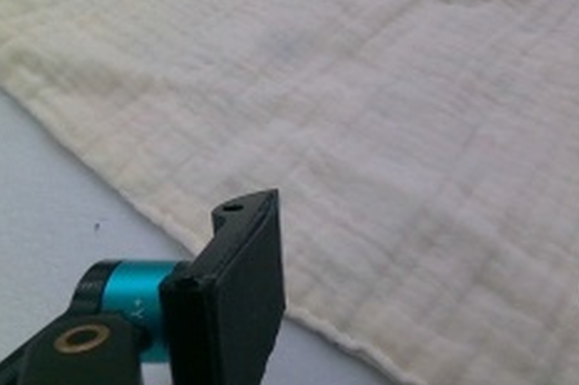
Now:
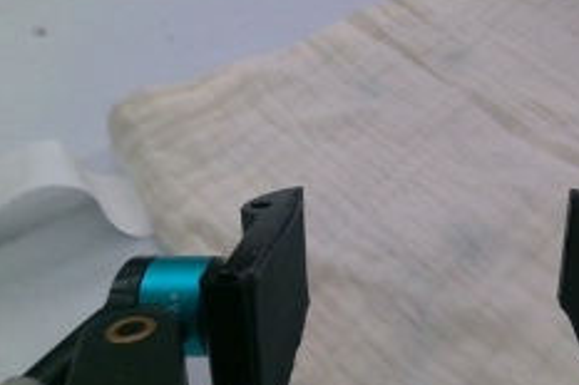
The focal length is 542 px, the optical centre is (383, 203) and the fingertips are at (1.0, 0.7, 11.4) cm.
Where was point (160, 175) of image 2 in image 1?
out of view
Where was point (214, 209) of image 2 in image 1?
[39, 42]
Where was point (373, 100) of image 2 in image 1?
out of view
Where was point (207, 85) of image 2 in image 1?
out of view
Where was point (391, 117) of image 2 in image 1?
out of view
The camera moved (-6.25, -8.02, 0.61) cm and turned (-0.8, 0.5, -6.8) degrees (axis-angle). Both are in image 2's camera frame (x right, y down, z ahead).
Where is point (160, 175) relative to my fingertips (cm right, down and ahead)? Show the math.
Same point in image 1: out of view, so can't triangulate
Depth by eye ≈ 20.4 cm
Right of the camera = (x − centre x) × depth ÷ focal length = (160 − 383) × 20.4 ÷ 542 = -8.4 cm
Down from the camera = (y − centre y) × depth ÷ focal length = (175 − 203) × 20.4 ÷ 542 = -1.1 cm
Offset = (right, down, depth) − fingertips = (-8.4, -1.1, 20.4) − (1.0, 0.7, 11.4) = (-9.4, -1.8, 9.0) cm
Would the fingertips close on that exact spot? no
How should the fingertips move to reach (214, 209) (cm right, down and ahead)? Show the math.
Same point in image 1: (39, 42)
Lens distortion: small
Corrected for the turn = (39, 42) rotated by (0.8, -0.5, 6.8) degrees = (53, -8)
Parallax in y = -8 − 209 = -217 px
Pixels from centre = -8 − 203 = -211 px
Depth = (focal length × move down − pixels from centre × move ahead) ÷ parallax = (542 × (-8.02) − (-211) × 0.61) ÷ (-217) = (-4346.84 − (-128.71)) ÷ (-217) = -4218.13 ÷ (-217) = 19.4 cm
Right of the camera = (x − centre x) × depth ÷ focal length = (214 − 383) × 19.4 ÷ 542 = -6.0 cm
Down from the camera = (y − centre y) × depth ÷ focal length = (209 − 203) × 19.4 ÷ 542 = 0.2 cm
Offset = (right, down, depth) − fingertips = (-6.0, 0.2, 19.4) − (1.0, 0.7, 11.4) = (-7.0, -0.5, 8.0) cm
Would the fingertips close on that exact spot? no
